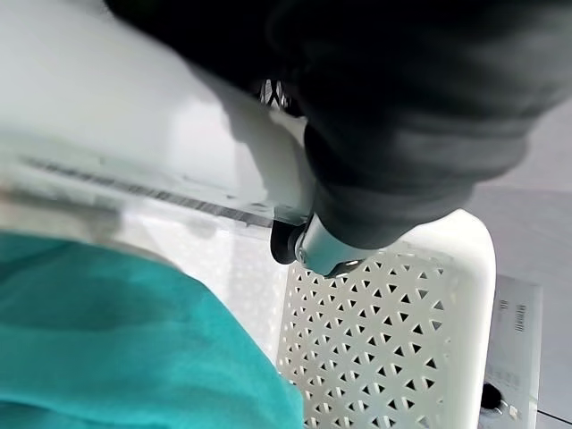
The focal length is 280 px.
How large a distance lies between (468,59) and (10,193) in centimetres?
18.3

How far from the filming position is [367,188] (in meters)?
0.06

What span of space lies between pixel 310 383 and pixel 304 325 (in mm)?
43

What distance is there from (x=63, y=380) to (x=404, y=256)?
172 millimetres

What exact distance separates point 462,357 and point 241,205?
0.14m

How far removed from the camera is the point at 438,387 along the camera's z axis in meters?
0.15

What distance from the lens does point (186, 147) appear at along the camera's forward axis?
0.215 ft

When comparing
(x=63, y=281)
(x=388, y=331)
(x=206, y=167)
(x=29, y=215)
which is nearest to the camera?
(x=206, y=167)

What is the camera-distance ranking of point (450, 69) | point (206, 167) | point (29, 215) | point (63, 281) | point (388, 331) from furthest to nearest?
point (388, 331) → point (29, 215) → point (63, 281) → point (206, 167) → point (450, 69)

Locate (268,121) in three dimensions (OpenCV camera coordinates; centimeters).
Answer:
(-0.6, -2.9, 7.4)

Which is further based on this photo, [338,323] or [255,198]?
[338,323]

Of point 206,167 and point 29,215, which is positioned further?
point 29,215

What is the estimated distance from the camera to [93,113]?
0.06 metres

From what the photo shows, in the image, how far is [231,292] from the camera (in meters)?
0.23

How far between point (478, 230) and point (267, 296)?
0.17 meters

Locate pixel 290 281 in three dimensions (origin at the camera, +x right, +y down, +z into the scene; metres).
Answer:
(-0.001, 0.046, 0.253)

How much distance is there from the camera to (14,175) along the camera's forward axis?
0.12m

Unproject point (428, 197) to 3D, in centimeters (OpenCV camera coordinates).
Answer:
(3.1, -0.8, 6.4)

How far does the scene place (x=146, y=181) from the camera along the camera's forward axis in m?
0.08

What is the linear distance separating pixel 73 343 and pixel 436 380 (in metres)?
0.17

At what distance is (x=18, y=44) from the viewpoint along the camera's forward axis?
0.05 meters

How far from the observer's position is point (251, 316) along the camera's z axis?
23.9cm

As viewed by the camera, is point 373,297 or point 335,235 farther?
point 373,297
